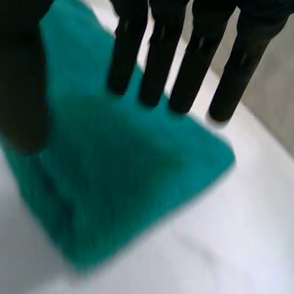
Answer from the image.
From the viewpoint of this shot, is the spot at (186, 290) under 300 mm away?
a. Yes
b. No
a.

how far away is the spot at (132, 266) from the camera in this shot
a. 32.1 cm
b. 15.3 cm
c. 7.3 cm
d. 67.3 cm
b.

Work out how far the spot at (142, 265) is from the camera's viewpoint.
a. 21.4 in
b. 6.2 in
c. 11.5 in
b.

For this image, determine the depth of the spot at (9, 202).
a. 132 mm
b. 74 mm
a.

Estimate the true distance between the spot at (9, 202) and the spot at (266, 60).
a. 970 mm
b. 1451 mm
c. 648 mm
c.

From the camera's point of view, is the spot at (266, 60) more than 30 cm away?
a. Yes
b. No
a.

